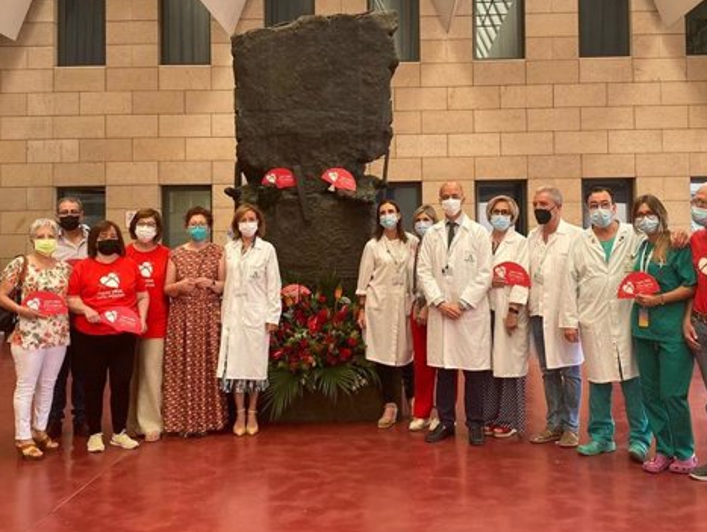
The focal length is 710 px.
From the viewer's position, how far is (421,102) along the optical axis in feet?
37.1

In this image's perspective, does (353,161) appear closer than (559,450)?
No

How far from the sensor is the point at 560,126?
11.1 metres

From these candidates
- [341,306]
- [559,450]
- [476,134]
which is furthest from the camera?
[476,134]

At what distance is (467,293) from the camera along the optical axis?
178 inches

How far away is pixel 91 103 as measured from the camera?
1157cm

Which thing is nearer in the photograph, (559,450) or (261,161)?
(559,450)

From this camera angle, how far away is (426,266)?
4758mm

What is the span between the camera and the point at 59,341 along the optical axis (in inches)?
177

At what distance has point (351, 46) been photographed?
18.1 ft

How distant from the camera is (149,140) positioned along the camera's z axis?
11515mm

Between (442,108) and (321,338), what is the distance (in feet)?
22.8

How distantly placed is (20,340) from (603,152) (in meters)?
9.24

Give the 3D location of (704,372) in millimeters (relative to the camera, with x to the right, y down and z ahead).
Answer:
(1864, 562, 3729)

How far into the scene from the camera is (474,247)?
15.2 ft

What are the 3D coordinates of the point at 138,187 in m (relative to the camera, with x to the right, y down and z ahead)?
(-3.45, -1.28, 11.56)

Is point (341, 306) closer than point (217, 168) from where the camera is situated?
Yes

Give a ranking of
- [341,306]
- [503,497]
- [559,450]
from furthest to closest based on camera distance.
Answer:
[341,306] → [559,450] → [503,497]

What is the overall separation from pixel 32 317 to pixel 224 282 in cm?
119

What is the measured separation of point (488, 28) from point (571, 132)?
2186 millimetres

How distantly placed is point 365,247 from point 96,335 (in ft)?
6.21

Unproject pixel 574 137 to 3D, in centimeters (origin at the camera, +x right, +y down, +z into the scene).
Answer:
(354, -206, 1111)

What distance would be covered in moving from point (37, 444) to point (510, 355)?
305cm
